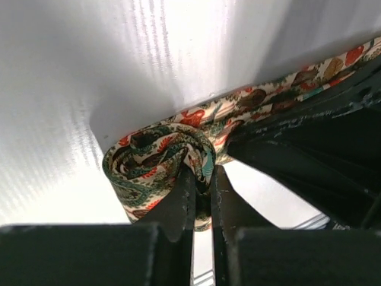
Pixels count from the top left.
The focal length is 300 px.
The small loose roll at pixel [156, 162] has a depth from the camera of 0.136 meters.
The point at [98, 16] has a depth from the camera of 0.100 meters.
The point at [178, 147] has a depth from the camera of 0.137 meters.
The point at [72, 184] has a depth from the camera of 0.148 meters.
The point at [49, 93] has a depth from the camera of 0.110 meters.
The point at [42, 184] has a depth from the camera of 0.140 meters.
